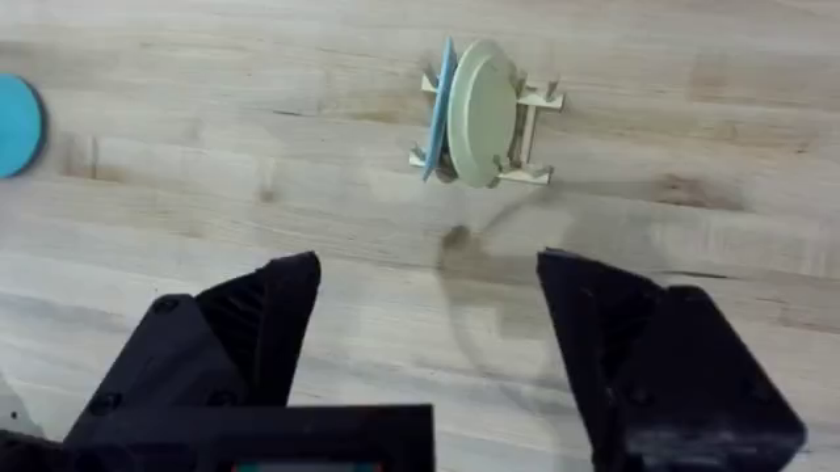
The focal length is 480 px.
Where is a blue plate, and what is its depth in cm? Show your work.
Pixel: (21, 119)
Endpoints: (21, 80), (21, 168)
Apparent size = 168 - 80 = 88 px
True size ≈ 9.4 cm
Depth = focal length × true size / apparent size = 480 × 9.4 / 88 = 51.3 cm
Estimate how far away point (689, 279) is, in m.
0.42
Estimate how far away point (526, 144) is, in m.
0.43
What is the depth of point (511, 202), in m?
0.44
